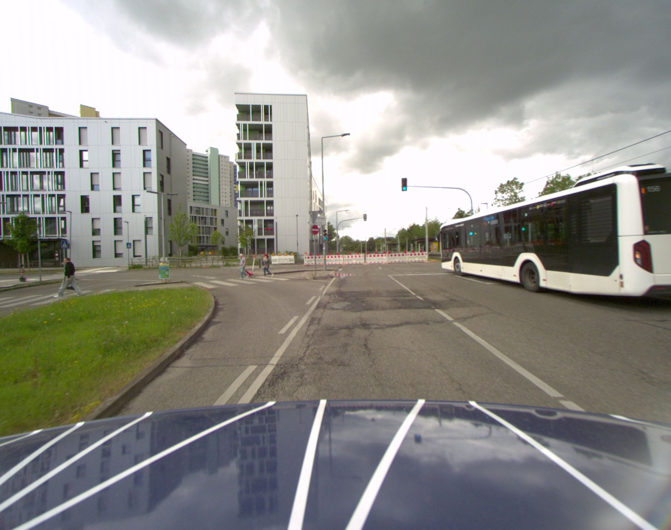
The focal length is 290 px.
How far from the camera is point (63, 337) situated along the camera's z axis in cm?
516

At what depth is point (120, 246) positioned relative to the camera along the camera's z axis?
34644 millimetres

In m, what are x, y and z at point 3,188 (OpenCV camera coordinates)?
(-40.95, -9.30, 32.55)

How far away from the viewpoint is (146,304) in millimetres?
7650

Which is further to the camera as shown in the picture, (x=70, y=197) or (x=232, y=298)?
(x=70, y=197)

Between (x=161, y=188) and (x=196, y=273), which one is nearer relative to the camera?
(x=196, y=273)

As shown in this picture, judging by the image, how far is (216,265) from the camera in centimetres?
3168

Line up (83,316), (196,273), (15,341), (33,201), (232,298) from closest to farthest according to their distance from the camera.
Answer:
1. (15,341)
2. (83,316)
3. (232,298)
4. (196,273)
5. (33,201)

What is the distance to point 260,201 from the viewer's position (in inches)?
1683

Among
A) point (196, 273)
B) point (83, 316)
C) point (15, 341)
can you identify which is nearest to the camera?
point (15, 341)

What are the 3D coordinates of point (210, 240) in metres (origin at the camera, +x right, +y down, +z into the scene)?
(-35.09, -6.64, 75.61)

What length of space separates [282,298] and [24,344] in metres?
6.60

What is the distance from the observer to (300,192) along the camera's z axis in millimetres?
42502

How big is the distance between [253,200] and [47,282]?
2607cm

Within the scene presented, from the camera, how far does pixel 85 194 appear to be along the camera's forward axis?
110 ft

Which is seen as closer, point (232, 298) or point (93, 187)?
point (232, 298)

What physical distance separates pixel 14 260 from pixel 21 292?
2859 centimetres

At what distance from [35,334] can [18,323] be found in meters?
1.42

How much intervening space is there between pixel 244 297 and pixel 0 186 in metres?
46.2

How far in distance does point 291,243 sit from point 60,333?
123ft

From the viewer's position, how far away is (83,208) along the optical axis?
33.9 meters

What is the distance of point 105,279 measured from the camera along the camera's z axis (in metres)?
21.3

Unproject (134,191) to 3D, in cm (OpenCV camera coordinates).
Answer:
(-2560, -912, 3418)
